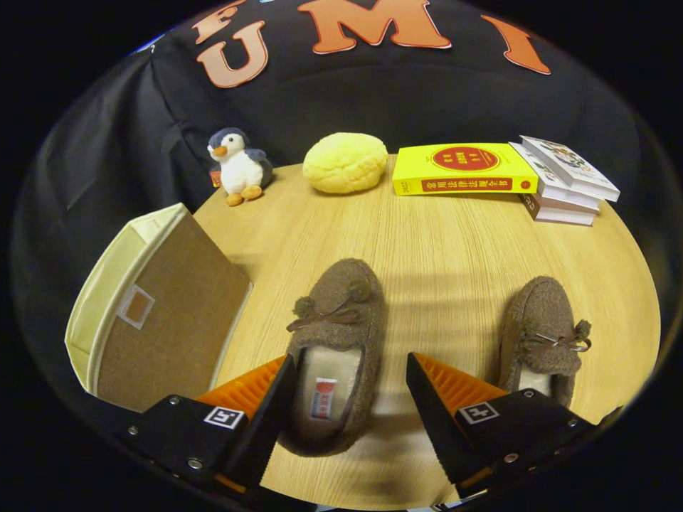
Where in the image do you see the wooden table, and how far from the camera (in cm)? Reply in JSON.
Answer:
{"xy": [442, 249], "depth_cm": 31.0}

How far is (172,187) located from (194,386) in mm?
934

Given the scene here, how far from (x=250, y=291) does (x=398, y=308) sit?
22.0 centimetres

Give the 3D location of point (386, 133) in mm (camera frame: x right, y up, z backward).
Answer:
(123, 399, -566)

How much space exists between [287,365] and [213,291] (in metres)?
0.192

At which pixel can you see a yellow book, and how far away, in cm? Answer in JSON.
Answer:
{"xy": [462, 169], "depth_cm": 35.7}

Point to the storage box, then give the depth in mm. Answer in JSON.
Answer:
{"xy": [161, 313], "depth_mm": 184}

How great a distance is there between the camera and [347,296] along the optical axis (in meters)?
0.196

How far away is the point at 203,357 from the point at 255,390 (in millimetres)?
202

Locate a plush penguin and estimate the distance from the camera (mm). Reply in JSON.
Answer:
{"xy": [238, 168], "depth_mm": 503}

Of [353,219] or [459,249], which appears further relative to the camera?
[353,219]

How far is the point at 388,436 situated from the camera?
0.158 metres

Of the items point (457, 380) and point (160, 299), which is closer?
point (457, 380)

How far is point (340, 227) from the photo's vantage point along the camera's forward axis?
0.397 metres

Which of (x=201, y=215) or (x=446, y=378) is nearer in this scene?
(x=446, y=378)

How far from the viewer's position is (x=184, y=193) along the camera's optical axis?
0.825 m

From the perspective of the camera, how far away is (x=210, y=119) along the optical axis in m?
0.657

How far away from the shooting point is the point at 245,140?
0.487 meters

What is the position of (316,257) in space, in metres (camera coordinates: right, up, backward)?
(-0.038, -0.003, -0.358)

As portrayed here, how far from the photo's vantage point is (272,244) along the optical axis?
41.1 centimetres

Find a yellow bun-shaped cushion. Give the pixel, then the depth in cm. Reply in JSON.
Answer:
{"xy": [345, 163], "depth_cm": 39.5}

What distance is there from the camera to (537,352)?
0.418 ft
